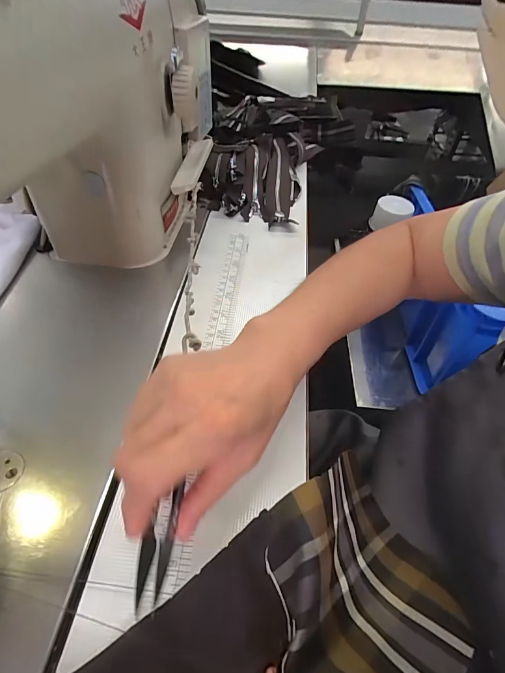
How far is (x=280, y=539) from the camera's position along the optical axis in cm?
18.3

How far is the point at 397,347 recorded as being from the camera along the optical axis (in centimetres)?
66.7

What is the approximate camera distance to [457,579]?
0.20 meters

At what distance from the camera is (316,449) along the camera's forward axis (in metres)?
0.46

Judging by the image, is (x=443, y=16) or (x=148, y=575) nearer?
(x=148, y=575)

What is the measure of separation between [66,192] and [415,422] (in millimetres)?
349

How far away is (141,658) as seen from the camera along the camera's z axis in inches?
7.00

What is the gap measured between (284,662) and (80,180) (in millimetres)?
347

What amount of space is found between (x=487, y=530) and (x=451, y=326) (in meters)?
0.38

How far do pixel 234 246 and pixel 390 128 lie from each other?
256.9 centimetres

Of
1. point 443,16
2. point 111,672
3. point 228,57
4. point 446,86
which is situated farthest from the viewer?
point 443,16

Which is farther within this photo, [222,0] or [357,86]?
[222,0]

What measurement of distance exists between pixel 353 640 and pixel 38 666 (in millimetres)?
148

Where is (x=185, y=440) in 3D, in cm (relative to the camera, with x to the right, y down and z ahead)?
(-3.0, 4.7, 16.7)

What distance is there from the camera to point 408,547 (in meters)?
0.23

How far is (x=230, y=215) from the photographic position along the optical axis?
44.7cm

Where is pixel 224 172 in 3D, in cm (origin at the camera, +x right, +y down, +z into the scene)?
(-3.5, -20.2, 45.8)

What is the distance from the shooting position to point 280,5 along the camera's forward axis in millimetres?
830

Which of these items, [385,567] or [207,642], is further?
[385,567]

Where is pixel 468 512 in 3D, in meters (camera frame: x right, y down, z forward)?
(0.118, 0.096, 0.202)

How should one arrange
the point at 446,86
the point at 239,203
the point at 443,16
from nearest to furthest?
the point at 239,203 < the point at 446,86 < the point at 443,16

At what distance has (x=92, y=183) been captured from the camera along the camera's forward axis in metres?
0.32

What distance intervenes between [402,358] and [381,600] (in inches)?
20.16
